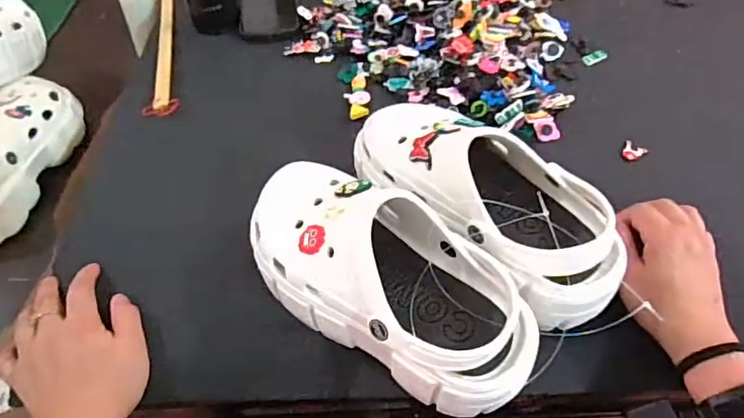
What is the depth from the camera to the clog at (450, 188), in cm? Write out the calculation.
Edges: (377, 110), (609, 305)
Physical span across the line of sight ≈ 24.5 cm
Apparent span = √((609 − 377)² + (305 − 110)²) = 303 px
Focal length ≈ 550 px
Depth = focal length × physical span / apparent span = 550 × 24.5 / 303 = 44.5 cm
